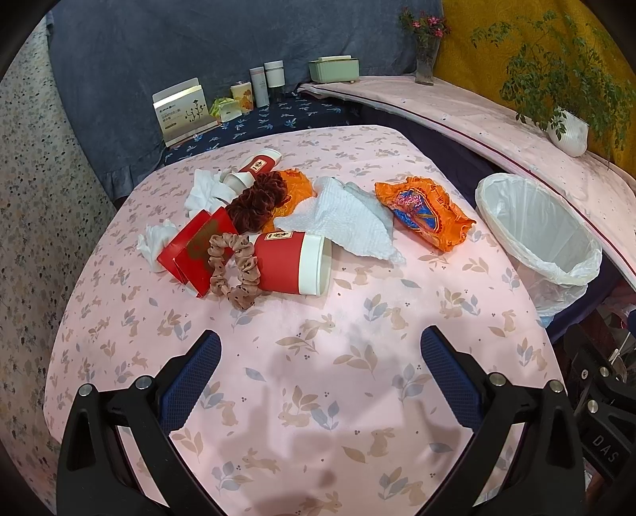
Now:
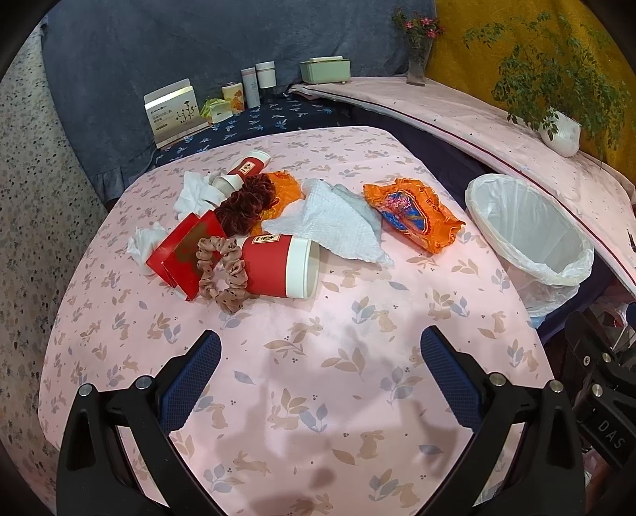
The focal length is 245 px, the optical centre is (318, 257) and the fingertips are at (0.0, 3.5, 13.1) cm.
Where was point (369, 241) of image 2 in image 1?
[381, 239]
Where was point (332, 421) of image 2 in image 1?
[342, 419]
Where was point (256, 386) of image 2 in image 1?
[263, 385]
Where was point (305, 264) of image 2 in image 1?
[318, 261]
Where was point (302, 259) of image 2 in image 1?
[315, 256]
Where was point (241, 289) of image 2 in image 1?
[254, 286]
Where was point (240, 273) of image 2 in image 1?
[252, 269]
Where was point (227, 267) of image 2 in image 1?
[239, 263]
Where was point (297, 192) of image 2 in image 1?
[309, 190]
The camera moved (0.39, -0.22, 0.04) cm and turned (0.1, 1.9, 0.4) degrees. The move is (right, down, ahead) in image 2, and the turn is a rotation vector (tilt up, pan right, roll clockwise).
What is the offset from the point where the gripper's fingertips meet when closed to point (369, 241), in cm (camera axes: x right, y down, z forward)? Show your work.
Match in image 1: (381, 239)
Lens distortion: small
Without the rotation = (381, 239) rotated by (-0.1, -1.9, -0.4) degrees = (372, 239)
Disparity in x = 372 - 369 = 3 px, too small to triangulate
Depth: about 22.3 cm
Right of the camera = (x - centre x) * depth / focal length = (369 - 318) * 22.3 / 245 = 4.6 cm
Down from the camera = (y - centre y) * depth / focal length = (241 - 257) * 22.3 / 245 = -1.5 cm
Offset = (right, down, depth) - fingertips = (4.6, -1.5, 22.3) - (0.0, 3.5, 13.1) = (4.6, -5.0, 9.2) cm
Between the fingers? no
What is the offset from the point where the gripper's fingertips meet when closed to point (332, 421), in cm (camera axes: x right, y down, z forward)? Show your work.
Match in image 1: (342, 419)
Lens distortion: too large to triangulate
Depth: about 15.3 cm
Right of the camera: about 1.0 cm
Down from the camera: about 12.2 cm
Offset = (right, down, depth) - fingertips = (1.0, 12.2, 15.3) - (0.0, 3.5, 13.1) = (1.0, 8.7, 2.2) cm
Between the fingers? no
